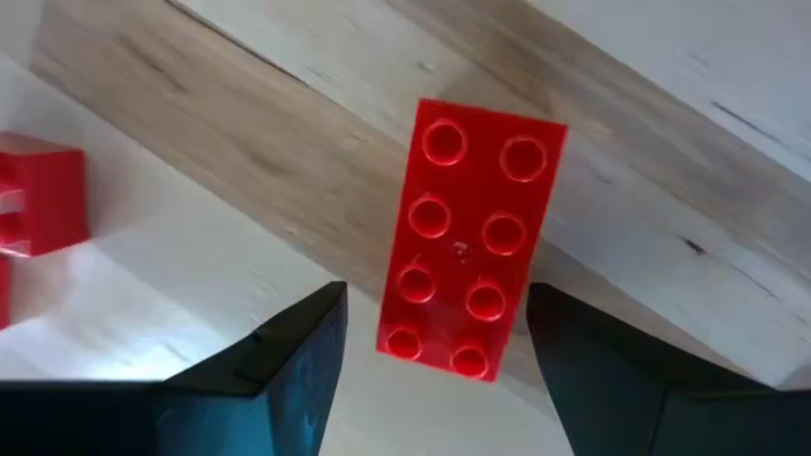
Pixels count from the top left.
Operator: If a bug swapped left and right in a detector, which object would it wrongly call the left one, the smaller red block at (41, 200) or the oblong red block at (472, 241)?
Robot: The oblong red block.
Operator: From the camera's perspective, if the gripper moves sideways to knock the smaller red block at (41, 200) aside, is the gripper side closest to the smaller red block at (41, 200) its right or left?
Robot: Left.
